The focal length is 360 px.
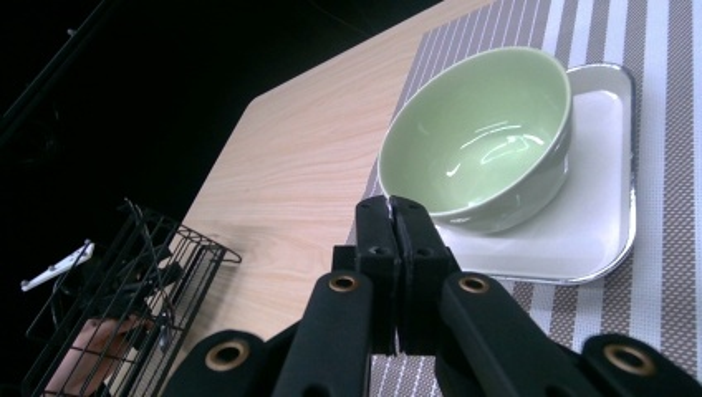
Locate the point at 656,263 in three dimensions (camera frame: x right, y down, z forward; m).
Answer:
(0.149, 0.031, 0.173)

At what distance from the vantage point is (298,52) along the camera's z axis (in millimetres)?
1537

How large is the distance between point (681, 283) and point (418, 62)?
1.073 feet

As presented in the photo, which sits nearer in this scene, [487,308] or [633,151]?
[487,308]

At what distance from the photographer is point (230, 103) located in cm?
136.5

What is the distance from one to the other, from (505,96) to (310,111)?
0.359 meters

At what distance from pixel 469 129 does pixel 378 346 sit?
21.6 cm

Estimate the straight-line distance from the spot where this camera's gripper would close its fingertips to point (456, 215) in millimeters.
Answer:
88

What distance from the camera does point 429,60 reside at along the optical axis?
39.9 cm

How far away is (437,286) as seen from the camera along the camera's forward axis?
0.079 m

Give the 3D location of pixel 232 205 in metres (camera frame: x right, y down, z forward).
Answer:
(-0.187, 0.010, 0.576)

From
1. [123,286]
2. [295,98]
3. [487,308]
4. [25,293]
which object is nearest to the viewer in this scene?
[487,308]

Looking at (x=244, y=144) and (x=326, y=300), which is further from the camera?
(x=244, y=144)

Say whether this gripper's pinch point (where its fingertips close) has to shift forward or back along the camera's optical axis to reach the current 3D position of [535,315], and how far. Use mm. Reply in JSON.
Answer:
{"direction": "forward", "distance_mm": 86}

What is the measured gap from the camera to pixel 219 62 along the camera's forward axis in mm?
1329

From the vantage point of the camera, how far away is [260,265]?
42.5 cm

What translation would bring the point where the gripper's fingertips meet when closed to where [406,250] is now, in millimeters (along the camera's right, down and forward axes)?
(4, 4, -28)

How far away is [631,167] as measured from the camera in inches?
7.40

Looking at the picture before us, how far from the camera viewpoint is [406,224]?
9.4 cm

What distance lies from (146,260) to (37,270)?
0.746 meters

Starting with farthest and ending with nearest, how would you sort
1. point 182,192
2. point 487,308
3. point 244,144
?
point 182,192, point 244,144, point 487,308

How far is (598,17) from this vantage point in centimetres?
27.2

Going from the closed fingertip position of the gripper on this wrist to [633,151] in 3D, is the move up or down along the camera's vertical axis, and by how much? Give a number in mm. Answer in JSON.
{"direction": "up", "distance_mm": 34}

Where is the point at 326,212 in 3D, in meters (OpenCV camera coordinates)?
(-0.024, 0.014, 0.386)

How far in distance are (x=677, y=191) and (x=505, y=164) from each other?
9.3 centimetres

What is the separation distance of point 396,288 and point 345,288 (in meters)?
0.016

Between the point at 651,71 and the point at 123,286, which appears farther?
the point at 123,286
